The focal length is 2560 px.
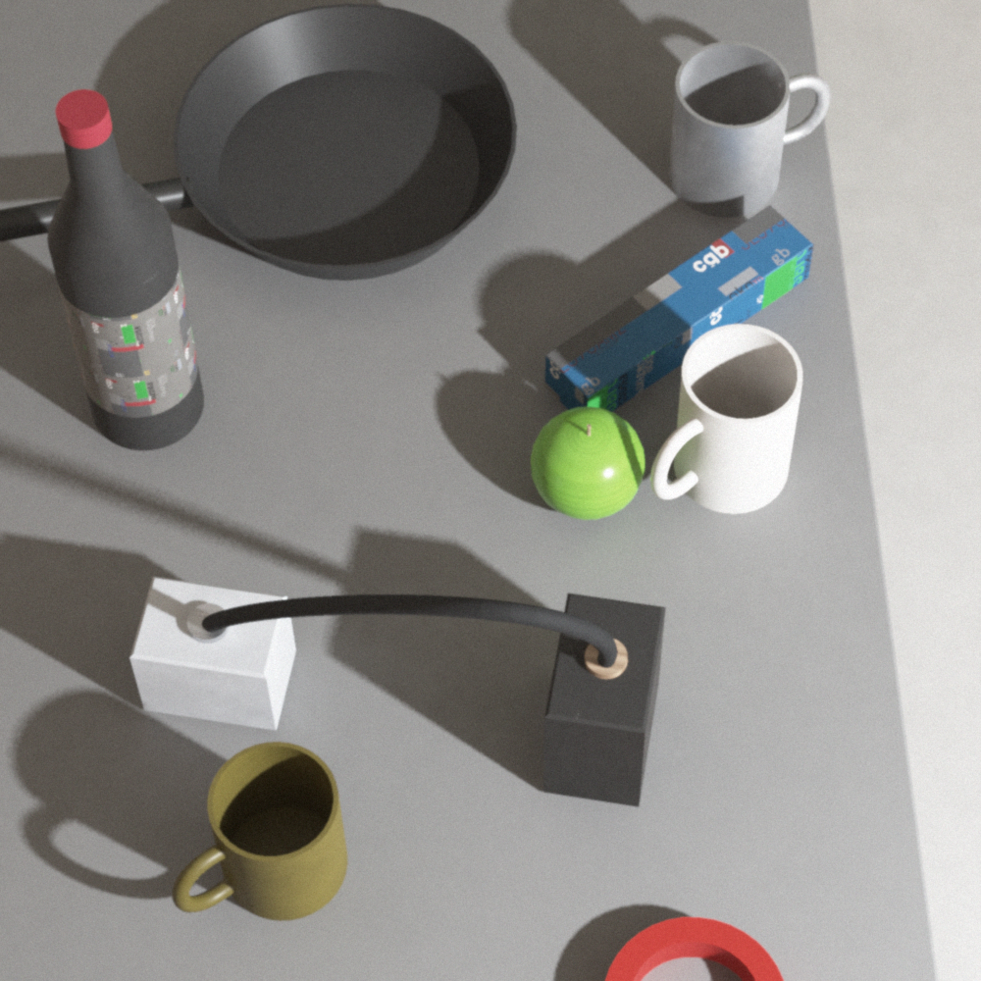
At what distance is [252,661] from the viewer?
153.5cm

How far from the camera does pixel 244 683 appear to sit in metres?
1.541

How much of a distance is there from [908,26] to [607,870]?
151.8cm

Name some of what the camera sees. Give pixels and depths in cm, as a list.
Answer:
- pan (335, 141): 183.6 cm
- mug (271, 821): 155.4 cm

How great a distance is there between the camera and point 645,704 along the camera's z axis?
1481 millimetres

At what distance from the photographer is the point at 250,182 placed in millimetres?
1817

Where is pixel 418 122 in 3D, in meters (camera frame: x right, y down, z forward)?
(-0.052, -0.265, 1.845)

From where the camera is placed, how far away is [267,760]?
1504 mm

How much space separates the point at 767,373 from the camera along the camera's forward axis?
5.411 feet

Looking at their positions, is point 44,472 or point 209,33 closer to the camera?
point 44,472

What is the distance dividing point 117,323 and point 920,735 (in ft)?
3.423

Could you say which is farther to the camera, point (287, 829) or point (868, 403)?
point (868, 403)

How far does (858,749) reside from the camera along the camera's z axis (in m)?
1.579

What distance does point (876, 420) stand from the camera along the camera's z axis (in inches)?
99.74

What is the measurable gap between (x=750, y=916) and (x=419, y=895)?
198 mm

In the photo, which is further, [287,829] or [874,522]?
[874,522]

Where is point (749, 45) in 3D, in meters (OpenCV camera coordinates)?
(0.178, -0.306, 1.758)

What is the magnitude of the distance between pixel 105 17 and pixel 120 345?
408 millimetres
